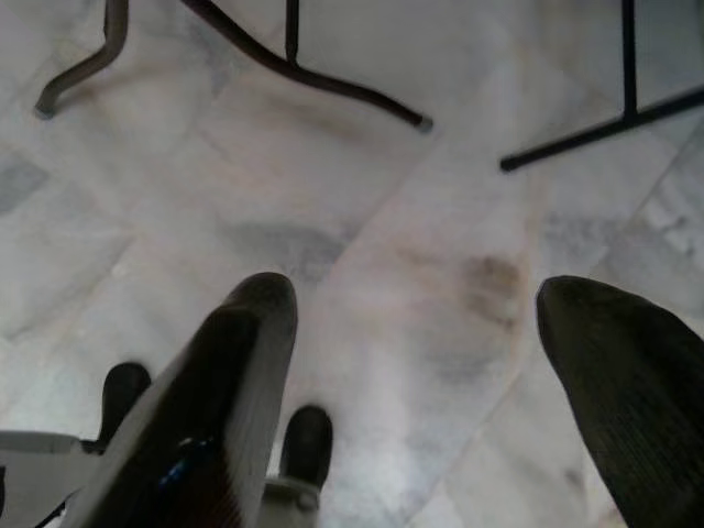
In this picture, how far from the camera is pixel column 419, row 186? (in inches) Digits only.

27.4

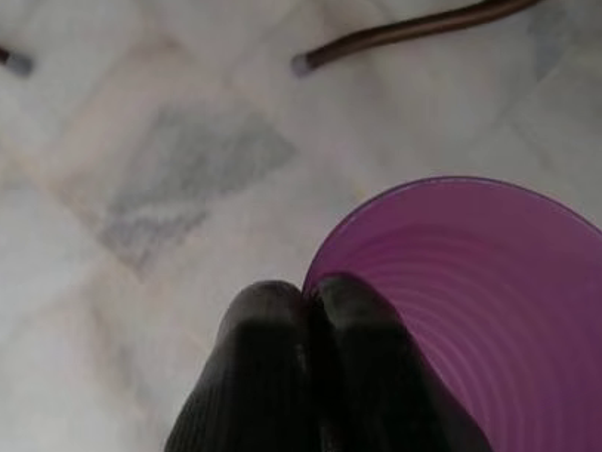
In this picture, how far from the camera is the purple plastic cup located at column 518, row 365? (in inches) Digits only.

5.5

